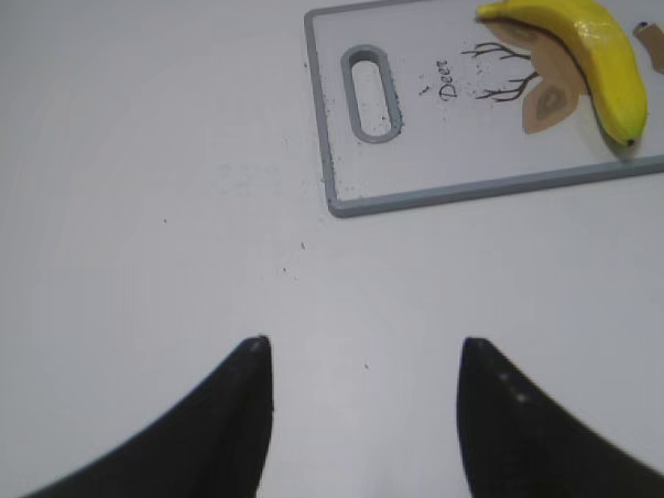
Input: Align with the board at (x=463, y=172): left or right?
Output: The board at (x=463, y=172) is positioned to the gripper's right.
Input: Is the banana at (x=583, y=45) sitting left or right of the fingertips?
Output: With respect to the fingers, the banana at (x=583, y=45) is located on the right.
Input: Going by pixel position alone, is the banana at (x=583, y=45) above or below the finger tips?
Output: In the picture, the banana at (x=583, y=45) is above the finger tips.
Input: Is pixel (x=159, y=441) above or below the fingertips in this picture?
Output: Pixel (x=159, y=441) appears below the fingertips in the picture.
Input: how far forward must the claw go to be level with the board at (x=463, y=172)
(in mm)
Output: Measured along the approach axis, the fingertips are short of the board at (x=463, y=172) by 294 millimetres.
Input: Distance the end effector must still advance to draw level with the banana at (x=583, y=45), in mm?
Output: Looking down the gripper's axis, the fingertips are behind the banana at (x=583, y=45) by 346 millimetres.
